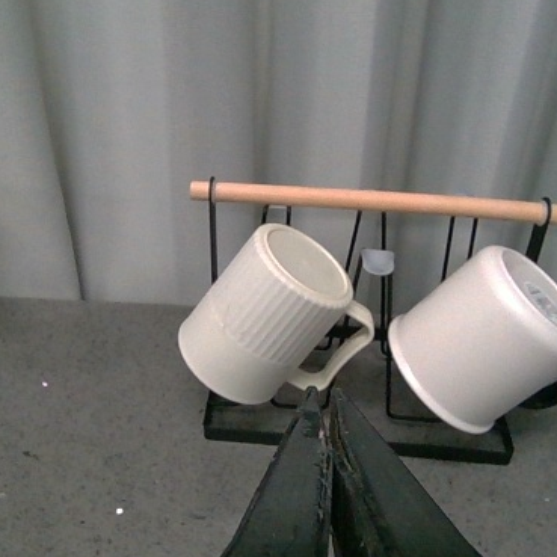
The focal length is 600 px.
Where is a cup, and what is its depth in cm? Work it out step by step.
Pixel: (248, 337)
Edge pixels: (225, 397), (334, 258)
Span in pixels = sqrt((334 - 225)^2 + (397 - 258)^2) = 177 px
Actual span ≈ 11.5 cm
Distance from the camera = focal length * actual span / span in pixels = 600 * 11.5 / 177 = 39.0 cm
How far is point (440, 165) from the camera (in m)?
0.53
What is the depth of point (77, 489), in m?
0.41
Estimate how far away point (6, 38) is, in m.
0.45
